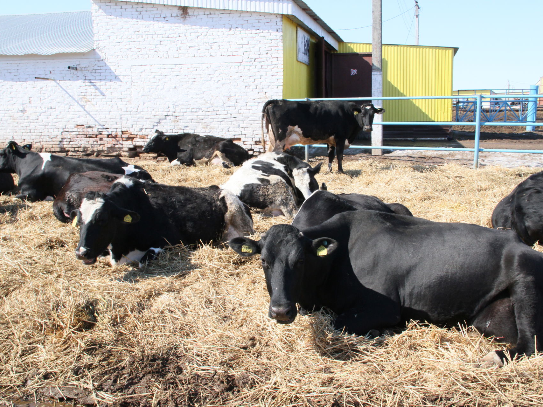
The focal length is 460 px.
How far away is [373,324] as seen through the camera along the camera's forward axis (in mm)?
3339

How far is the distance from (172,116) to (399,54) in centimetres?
1020

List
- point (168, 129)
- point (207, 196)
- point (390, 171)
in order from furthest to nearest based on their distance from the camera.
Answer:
1. point (168, 129)
2. point (390, 171)
3. point (207, 196)

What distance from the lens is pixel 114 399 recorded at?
2.82 m

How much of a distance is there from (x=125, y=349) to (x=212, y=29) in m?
12.5

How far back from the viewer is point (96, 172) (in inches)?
275

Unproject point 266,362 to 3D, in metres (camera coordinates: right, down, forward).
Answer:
(-0.04, 1.06, 3.07)

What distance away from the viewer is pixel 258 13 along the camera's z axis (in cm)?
1377

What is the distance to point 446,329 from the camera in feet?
11.2

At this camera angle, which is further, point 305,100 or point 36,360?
point 305,100

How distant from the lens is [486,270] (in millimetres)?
3301

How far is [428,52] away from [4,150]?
16300mm

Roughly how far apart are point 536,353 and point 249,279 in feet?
8.11

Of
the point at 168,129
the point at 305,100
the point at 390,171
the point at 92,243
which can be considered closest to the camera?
the point at 92,243

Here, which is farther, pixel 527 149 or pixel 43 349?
pixel 527 149

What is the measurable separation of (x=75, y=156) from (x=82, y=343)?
1320cm

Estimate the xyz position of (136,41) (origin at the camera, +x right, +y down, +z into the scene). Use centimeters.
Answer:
(-425, -511, 1458)

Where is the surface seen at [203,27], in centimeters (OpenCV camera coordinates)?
(-208, -540, 1412)

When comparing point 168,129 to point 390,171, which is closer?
point 390,171

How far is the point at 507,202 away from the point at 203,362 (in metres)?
4.59

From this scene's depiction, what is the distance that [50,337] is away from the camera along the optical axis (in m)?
3.46

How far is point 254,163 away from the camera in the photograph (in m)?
7.80

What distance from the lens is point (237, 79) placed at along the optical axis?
1409cm
